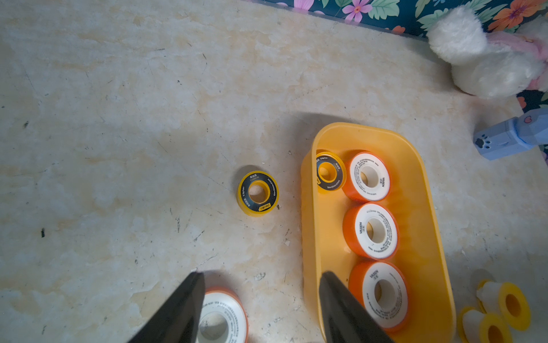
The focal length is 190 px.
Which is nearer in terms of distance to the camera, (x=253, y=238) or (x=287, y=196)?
(x=253, y=238)

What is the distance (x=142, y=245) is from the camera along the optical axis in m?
0.22

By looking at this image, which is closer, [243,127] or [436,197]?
[243,127]

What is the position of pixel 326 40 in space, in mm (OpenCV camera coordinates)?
(120, -246, 382)

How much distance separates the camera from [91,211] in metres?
0.22

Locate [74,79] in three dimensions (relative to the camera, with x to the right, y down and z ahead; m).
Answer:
(-0.260, -0.118, 0.259)

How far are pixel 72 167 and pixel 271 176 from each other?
239 mm

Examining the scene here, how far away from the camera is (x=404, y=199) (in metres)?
0.27

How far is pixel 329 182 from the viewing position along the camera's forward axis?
27.1 centimetres

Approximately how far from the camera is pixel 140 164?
0.802 ft

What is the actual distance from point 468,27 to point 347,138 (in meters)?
0.32

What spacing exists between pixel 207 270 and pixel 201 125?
0.18 m

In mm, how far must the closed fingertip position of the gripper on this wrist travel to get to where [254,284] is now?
160

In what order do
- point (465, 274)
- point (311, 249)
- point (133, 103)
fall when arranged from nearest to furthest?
point (311, 249), point (133, 103), point (465, 274)

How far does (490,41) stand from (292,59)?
1.239ft

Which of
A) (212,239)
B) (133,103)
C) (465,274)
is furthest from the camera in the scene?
(465,274)

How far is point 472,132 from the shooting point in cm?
39.9

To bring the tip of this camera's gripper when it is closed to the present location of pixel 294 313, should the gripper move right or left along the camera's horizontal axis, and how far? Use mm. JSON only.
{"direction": "right", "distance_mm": 35}

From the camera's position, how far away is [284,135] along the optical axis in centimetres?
30.1

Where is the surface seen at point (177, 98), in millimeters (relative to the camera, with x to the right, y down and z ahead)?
(-130, -100, 280)

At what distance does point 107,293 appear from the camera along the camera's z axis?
0.20 m

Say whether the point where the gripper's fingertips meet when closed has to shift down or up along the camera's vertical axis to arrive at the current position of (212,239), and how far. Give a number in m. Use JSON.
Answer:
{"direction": "down", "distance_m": 0.028}

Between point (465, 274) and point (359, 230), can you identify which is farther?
point (465, 274)

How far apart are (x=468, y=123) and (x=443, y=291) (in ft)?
1.22

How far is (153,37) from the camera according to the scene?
11.87 inches

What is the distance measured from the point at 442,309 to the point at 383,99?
317 millimetres

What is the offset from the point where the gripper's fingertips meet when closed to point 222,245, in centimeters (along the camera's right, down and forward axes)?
(-5.5, 3.5, 14.3)
